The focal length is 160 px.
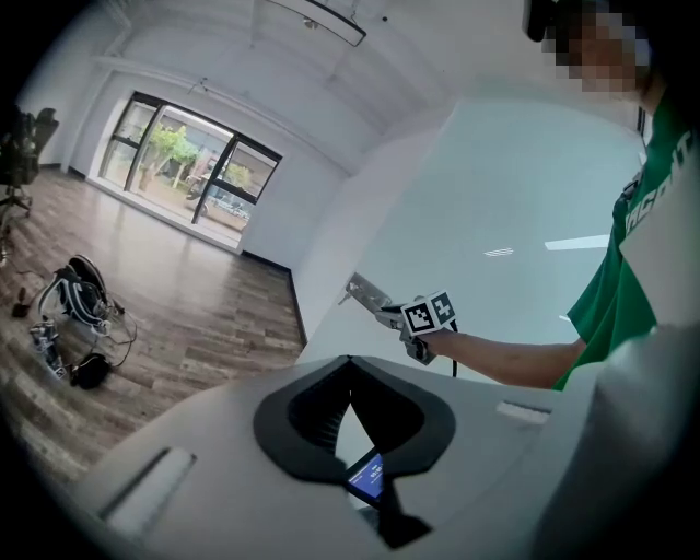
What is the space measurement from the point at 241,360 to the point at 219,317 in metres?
0.487

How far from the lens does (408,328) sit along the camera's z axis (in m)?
0.357

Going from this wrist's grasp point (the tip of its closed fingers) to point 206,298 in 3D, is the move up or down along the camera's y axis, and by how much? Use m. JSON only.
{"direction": "down", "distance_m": 0.170}

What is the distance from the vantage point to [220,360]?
94.1 cm

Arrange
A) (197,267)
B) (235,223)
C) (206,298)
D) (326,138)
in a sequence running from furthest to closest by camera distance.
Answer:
(235,223)
(326,138)
(197,267)
(206,298)

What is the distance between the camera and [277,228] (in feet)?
8.481

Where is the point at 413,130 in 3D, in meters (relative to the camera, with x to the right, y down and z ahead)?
(0.804, -1.854, 1.630)

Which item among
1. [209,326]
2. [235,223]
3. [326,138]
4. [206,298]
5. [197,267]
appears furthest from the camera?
[235,223]

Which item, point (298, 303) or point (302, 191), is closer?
point (298, 303)

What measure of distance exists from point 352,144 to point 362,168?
1.849ft

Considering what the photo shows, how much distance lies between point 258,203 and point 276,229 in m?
0.502

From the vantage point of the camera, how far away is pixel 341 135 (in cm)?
224.4

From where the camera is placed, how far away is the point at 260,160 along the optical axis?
2245 millimetres

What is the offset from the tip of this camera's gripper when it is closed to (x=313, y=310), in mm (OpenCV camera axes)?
(-413, 318, 1626)

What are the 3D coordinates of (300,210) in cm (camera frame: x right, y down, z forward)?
(-85.0, -109.6, 260.5)

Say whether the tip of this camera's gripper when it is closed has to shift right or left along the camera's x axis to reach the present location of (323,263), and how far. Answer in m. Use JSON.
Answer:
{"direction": "left", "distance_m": 0.349}

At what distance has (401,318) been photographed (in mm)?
375

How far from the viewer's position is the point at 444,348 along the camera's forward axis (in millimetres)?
300

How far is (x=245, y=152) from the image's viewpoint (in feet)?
6.890

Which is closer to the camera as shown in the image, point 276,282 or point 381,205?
point 381,205

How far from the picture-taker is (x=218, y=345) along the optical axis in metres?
1.031

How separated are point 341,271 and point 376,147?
7.428ft

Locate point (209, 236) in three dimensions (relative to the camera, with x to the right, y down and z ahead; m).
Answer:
(-2.308, -0.636, 2.178)

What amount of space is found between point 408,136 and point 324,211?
1.737 m

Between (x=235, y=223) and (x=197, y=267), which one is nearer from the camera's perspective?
(x=197, y=267)

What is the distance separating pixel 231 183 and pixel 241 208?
475mm

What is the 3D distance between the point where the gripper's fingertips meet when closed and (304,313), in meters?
1.893
